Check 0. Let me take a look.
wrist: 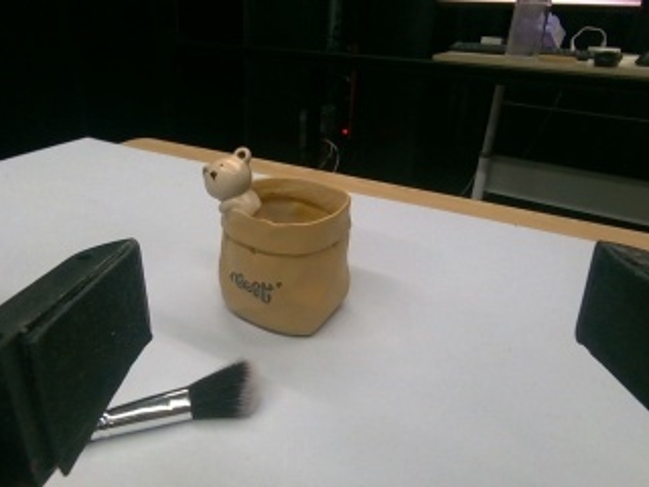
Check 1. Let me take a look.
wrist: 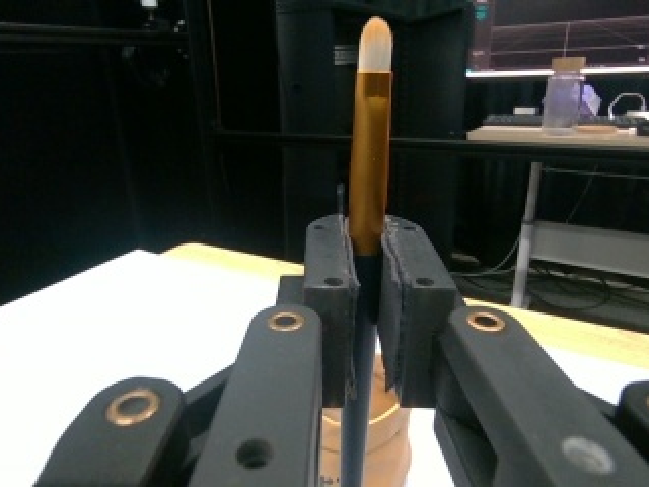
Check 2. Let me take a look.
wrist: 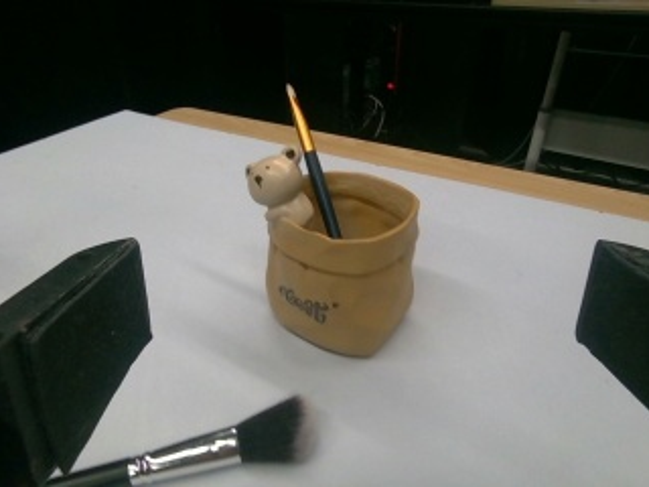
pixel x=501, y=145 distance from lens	1.841 metres
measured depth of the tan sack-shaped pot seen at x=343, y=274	0.207 metres
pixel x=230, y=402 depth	0.219 metres
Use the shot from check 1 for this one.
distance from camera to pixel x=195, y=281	0.567 metres
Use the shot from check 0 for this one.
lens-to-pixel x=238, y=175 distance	0.244 metres
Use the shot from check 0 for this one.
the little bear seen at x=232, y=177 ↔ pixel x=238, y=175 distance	0.004 metres
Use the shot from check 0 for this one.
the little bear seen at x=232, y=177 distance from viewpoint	0.243 metres
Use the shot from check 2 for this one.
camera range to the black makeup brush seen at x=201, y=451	0.190 metres
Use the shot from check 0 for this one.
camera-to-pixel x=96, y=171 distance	0.525 metres
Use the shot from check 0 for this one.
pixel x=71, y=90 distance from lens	1.302 metres
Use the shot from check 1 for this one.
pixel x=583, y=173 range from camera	1.510 metres
